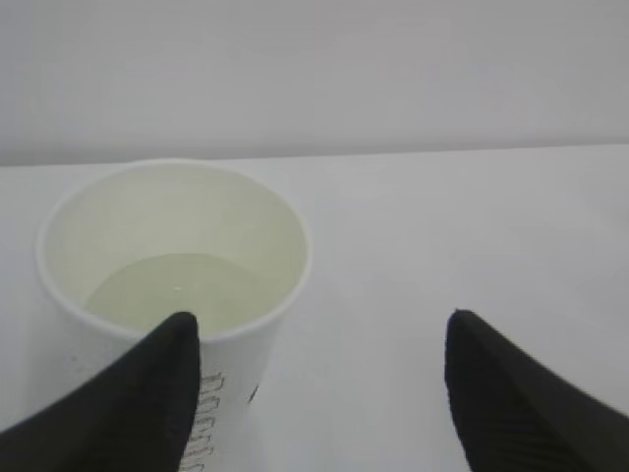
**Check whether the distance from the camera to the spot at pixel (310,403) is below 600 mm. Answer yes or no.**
yes

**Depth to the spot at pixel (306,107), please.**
44.2 cm

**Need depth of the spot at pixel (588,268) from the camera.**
39.0 cm

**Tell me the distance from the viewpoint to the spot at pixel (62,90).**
35.8 cm

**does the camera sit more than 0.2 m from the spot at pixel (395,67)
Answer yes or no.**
yes

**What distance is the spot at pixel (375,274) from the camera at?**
33.6 cm

